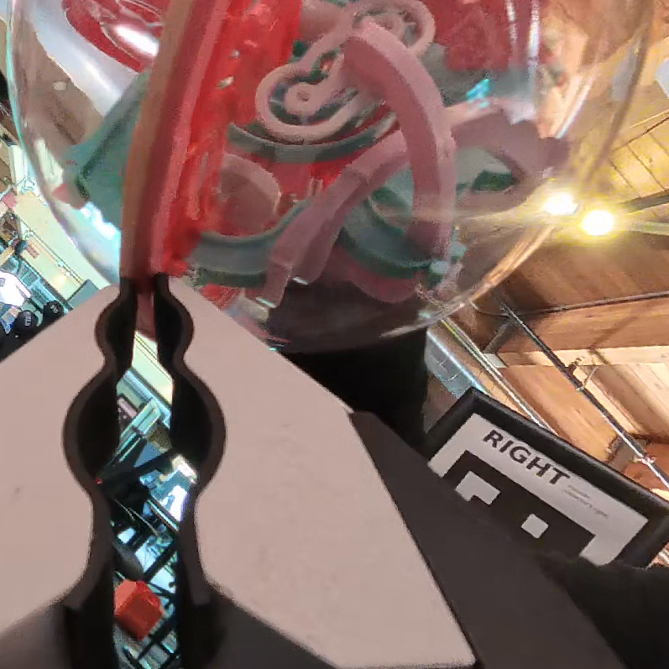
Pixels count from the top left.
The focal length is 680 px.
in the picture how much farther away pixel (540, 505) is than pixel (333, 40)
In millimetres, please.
691

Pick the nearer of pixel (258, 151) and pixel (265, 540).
pixel (265, 540)

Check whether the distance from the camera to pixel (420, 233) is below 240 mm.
Yep

